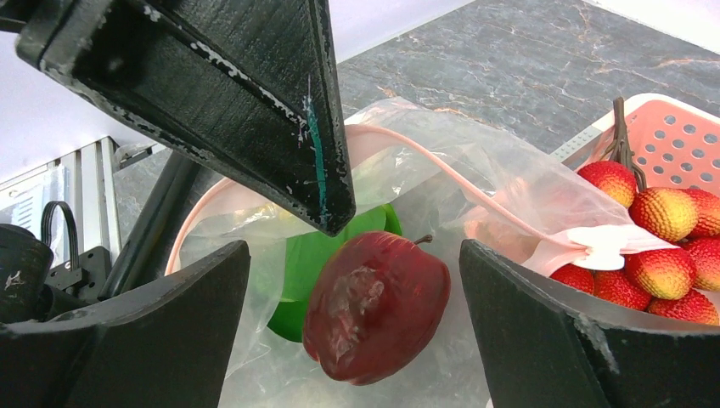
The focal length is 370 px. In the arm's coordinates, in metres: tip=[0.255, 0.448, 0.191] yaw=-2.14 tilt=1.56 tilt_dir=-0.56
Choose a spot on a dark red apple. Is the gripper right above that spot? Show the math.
Dark red apple: pixel (378, 306)
Spot straight below the gripper: (354, 246)
Gap right in the picture ~ 0.005 m
Gap up in the picture ~ -0.008 m
Picture right, in the arm's axes = (cos(yaw), sin(yaw)) = (cos(-2.14), sin(-2.14)) = (-0.539, -0.842)
Picture up, in the arm's axes = (-sin(yaw), cos(yaw)) = (0.842, -0.539)
Move = gap right * picture right + gap up * picture up = 0.005 * (-0.539, -0.842) + (-0.008) * (0.842, -0.539) = (-0.009, 0.000) m
Goal = tip + move = (0.255, 0.448) + (-0.009, 0.000) = (0.246, 0.448) m
Length of the move = sqrt((-0.009)**2 + 0.000**2) = 0.009 m
Lined up (within 0.02 m)? 0.009 < 0.02, so yes
